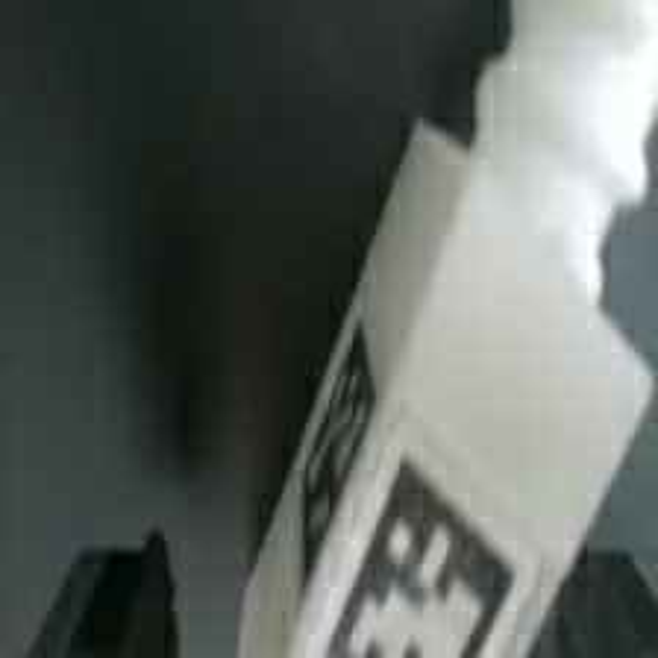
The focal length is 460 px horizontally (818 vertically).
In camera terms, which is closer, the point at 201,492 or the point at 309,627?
the point at 309,627

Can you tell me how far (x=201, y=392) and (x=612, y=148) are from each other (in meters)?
0.073

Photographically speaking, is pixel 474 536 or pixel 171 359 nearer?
pixel 474 536

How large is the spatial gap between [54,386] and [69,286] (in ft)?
0.039

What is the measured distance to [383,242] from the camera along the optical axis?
83 mm

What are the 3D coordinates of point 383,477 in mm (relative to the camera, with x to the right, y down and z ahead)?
(7, 12, 63)

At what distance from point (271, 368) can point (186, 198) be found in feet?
0.078

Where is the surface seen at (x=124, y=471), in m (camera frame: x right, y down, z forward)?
(-0.041, 0.016, 0.092)

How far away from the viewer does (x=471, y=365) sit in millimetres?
62

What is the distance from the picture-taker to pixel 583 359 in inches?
2.44

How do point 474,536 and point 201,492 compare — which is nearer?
point 474,536

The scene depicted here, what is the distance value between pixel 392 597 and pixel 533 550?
20 mm

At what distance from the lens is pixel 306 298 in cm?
8.8

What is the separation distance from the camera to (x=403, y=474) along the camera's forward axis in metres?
0.063

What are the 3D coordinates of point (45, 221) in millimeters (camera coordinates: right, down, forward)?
(-51, -10, 82)

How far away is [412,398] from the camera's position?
6.2cm

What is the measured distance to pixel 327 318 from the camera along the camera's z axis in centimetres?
8.9

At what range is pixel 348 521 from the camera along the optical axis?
0.065m

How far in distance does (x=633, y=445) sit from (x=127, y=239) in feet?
0.345

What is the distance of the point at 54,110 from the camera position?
7.9 centimetres

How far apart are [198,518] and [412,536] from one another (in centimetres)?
4.9
